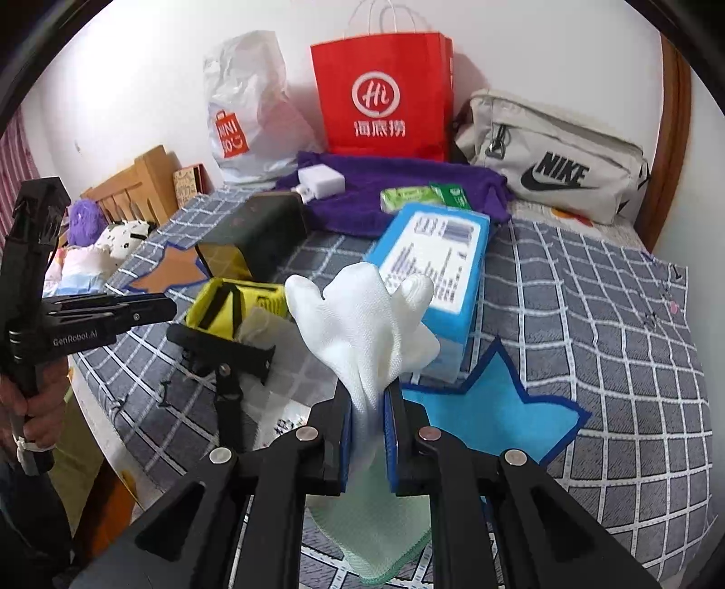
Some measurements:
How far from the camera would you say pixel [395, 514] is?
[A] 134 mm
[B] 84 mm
B

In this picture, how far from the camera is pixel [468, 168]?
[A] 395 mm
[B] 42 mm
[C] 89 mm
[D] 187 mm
A

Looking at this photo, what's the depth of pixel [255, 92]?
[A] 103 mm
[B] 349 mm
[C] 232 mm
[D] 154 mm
B

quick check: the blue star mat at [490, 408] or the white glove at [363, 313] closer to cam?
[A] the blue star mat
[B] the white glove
B

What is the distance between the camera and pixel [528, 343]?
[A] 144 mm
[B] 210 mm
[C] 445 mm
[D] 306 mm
B

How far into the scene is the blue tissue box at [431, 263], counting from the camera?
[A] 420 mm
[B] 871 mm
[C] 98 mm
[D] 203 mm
D

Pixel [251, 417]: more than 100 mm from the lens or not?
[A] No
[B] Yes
B

